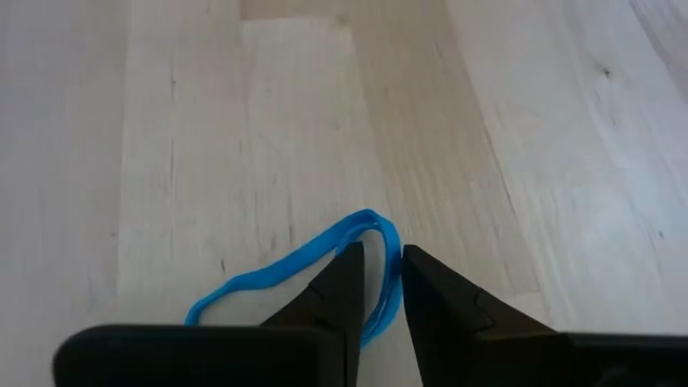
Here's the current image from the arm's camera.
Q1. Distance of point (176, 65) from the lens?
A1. Around 14.6cm.

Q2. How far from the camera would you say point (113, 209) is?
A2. Around 12.3cm.

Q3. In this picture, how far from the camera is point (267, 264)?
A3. Around 12.1cm.

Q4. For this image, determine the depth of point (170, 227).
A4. Around 12.3cm.

